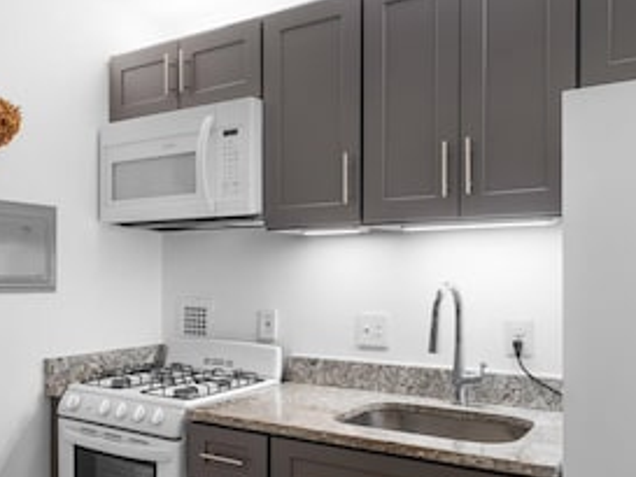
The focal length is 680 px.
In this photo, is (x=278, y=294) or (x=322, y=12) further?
(x=278, y=294)

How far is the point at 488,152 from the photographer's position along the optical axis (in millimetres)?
2044

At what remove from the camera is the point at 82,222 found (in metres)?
2.67

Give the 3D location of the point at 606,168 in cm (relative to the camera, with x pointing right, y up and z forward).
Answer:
(60, 14, 155)

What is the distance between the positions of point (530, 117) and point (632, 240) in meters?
0.58

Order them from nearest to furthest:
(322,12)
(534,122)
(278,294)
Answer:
(534,122) < (322,12) < (278,294)

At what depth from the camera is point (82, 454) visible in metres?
2.31

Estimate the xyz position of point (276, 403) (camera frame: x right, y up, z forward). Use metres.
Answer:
(-0.15, -0.55, 2.24)

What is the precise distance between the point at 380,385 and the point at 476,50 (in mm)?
1164

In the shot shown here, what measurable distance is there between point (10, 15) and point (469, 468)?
2.15 meters

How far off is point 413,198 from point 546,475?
892 millimetres

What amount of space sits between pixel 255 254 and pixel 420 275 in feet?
2.34

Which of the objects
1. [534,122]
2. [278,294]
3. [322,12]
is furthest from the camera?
[278,294]

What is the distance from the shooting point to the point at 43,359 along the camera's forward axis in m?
2.50

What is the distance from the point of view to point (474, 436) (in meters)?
2.26

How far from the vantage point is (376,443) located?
5.86ft

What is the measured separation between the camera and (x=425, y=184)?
2.14 m

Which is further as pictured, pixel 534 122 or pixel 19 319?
pixel 19 319

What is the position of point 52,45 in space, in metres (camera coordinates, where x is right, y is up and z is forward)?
(-1.04, 0.75, 2.57)

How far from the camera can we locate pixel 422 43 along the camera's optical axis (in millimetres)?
2158

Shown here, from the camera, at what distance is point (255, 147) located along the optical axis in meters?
2.40

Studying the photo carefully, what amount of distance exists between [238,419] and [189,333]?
1043mm

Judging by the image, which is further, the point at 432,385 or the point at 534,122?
the point at 432,385
